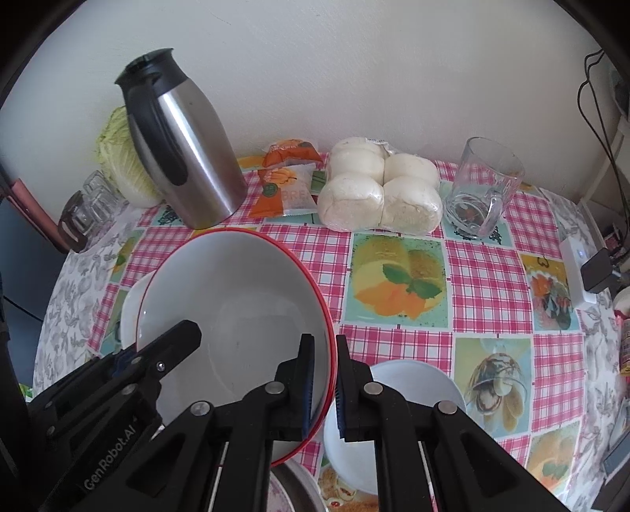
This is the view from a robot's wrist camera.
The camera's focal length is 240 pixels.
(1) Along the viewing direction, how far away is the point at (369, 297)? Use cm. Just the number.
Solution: 25.6
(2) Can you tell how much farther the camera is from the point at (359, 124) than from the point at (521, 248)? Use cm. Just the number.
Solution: 9.8
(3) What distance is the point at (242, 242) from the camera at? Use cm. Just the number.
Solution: 11.8
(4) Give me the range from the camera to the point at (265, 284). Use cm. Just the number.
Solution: 14.2
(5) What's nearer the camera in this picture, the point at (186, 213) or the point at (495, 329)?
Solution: point at (495, 329)
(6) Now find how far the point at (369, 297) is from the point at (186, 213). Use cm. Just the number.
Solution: 28.7
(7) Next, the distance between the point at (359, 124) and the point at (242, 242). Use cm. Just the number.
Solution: 36.4
